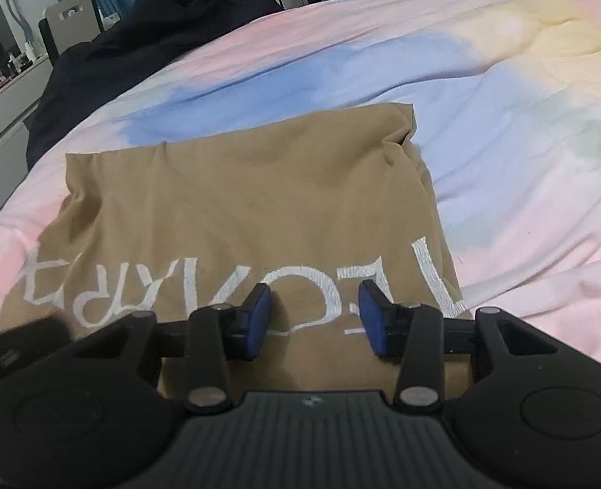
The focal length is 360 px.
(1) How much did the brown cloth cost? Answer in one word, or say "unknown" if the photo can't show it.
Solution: Unknown
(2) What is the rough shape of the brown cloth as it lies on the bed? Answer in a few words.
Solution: Roughly rectangular
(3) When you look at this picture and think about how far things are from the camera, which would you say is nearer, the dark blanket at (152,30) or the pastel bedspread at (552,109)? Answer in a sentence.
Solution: Looking at the dark blanket at (152,30) and the pastel bedspread at (552,109), the camera sits closer to the pastel bedspread.
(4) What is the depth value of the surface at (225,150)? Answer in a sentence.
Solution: Seen from the camera, the surface at (225,150) lies at a depth of 20.7 centimeters.
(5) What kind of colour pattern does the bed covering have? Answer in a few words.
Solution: Blurry pastel patches, like tie-dye
